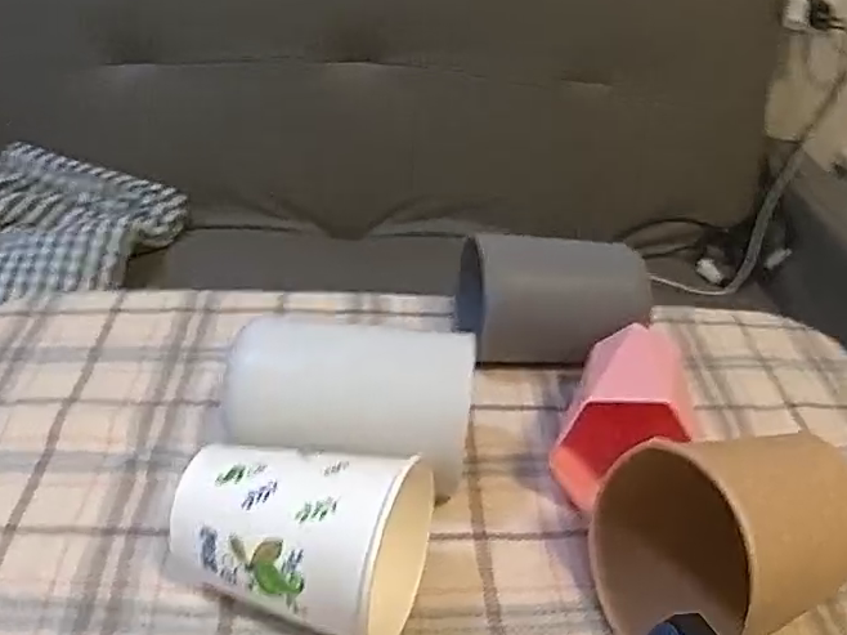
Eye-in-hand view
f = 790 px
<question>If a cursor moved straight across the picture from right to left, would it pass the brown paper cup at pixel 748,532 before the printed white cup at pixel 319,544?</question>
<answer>yes</answer>
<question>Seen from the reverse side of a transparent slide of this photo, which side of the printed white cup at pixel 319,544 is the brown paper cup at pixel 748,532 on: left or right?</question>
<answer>left</answer>
